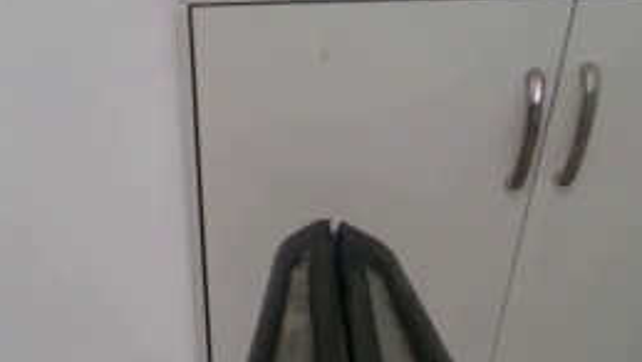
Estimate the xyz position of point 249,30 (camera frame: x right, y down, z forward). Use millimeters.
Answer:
(-44, -87, 491)

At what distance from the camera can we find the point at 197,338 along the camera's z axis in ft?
1.96

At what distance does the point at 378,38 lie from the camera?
515 mm

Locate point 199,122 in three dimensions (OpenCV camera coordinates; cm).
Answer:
(-7.7, -3.6, 51.3)

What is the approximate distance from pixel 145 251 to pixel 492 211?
44.8cm

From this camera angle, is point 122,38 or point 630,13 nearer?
point 630,13

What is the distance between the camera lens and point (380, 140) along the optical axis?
0.55 metres

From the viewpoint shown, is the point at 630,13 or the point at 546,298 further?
the point at 546,298

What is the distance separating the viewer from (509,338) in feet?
2.23

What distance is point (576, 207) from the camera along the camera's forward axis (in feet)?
2.03

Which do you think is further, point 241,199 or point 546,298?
point 546,298

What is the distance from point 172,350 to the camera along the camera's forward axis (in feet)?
3.26

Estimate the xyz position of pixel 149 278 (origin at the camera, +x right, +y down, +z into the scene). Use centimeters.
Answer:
(-20.1, 11.4, 93.1)

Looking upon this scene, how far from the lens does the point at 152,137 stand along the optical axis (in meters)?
0.84

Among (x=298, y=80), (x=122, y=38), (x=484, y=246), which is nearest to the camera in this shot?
(x=298, y=80)

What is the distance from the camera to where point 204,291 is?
0.58 meters

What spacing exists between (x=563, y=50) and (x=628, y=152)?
0.336 feet

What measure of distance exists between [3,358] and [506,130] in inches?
27.11

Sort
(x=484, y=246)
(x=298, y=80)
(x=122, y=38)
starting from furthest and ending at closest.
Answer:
(x=122, y=38)
(x=484, y=246)
(x=298, y=80)

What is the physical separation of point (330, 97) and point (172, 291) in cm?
48.7

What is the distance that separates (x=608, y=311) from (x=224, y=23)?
1.340 feet

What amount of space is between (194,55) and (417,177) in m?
0.18

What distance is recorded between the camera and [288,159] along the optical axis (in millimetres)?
543
